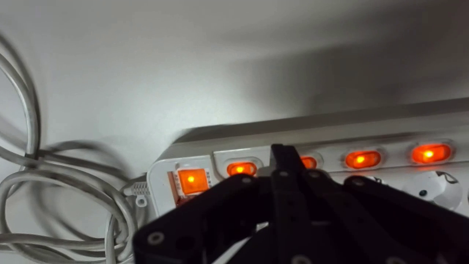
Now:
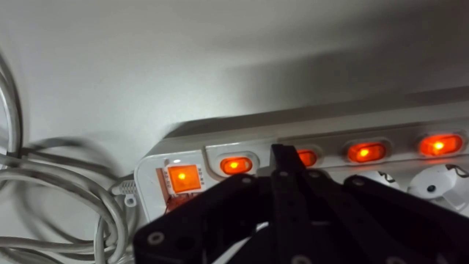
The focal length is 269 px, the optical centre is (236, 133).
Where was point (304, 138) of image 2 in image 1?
[305, 145]
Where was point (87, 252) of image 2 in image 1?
[97, 249]
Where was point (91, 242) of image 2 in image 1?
[102, 239]
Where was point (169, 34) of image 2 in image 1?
[181, 47]
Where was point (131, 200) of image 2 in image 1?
[142, 200]
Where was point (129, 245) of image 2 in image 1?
on the gripper
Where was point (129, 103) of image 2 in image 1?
[142, 110]
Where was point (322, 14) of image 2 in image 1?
[323, 30]
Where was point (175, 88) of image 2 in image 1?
[185, 96]
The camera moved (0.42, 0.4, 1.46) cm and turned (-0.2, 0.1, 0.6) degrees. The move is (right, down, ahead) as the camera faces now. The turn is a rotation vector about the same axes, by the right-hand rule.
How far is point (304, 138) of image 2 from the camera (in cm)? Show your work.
Match in image 1: (305, 145)
Lens distortion: small
Corrected for the turn = (305, 145) rotated by (0.2, -0.1, -0.6) degrees = (305, 143)
Parallax in y = 143 - 138 = 5 px, too small to triangulate
Estimated depth ≈ 17.3 cm
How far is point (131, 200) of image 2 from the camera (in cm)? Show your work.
Match in image 1: (142, 200)
Lens distortion: small
Corrected for the turn = (142, 200) rotated by (0.2, -0.1, -0.6) degrees = (142, 200)
Parallax in x = 142 - 131 = 11 px
Pixels from centre = 142 - 236 = -94 px
Depth = (focal length × move right - pixels from centre × move ahead) / parallax = (269 × 0.42 - (-94) × 1.46) / 11 = (112.98 - (-137.24)) / 11 = 250.22 / 11 = 22.7 cm
